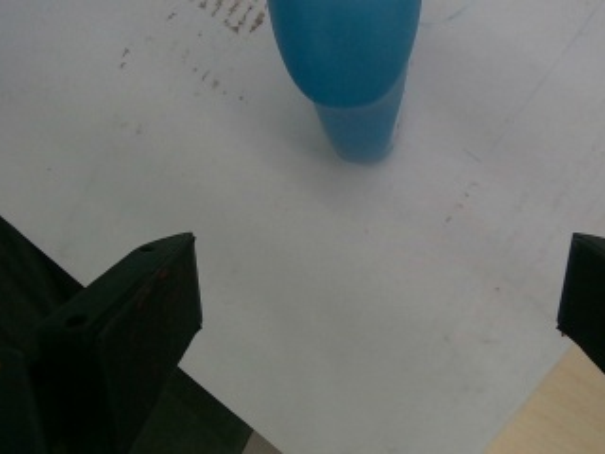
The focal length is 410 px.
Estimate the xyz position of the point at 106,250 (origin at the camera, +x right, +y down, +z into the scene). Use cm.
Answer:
(-14.8, 1.8, 32.8)

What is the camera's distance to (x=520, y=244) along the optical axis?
0.265 meters

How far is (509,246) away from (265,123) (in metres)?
0.192

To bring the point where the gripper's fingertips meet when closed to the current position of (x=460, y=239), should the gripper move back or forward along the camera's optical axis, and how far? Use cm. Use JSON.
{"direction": "forward", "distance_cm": 16.2}

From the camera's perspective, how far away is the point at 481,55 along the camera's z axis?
0.889 feet

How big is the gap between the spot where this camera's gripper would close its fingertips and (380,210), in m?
0.178

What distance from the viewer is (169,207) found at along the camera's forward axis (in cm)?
31.7

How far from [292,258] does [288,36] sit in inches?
7.15

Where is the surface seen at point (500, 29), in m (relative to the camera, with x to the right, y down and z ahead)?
(0.135, -0.135, 0.268)

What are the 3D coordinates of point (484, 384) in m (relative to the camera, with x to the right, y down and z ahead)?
(0.125, 0.108, 0.269)

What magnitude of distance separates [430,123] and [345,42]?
0.166 m

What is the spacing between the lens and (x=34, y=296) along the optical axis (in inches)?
19.23

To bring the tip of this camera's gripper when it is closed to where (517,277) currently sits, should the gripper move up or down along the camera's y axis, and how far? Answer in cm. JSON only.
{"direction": "down", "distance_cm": 2.8}

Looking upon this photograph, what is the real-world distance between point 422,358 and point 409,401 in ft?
0.105

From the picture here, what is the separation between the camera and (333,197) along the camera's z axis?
0.957 feet

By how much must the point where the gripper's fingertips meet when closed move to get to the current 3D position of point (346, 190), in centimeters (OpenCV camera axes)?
(1.3, -3.2, 17.9)

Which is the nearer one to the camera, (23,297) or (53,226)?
(53,226)

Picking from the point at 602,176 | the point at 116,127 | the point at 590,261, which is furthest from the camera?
the point at 116,127

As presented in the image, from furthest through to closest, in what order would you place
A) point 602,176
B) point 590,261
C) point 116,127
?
point 116,127, point 602,176, point 590,261

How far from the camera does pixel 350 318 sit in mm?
289

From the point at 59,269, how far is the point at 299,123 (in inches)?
14.63

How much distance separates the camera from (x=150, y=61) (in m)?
0.320

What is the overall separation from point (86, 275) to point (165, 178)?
3.87 inches

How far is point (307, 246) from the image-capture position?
296mm

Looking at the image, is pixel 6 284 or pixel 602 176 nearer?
pixel 602 176

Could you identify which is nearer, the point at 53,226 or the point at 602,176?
the point at 602,176

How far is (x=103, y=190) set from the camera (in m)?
0.328
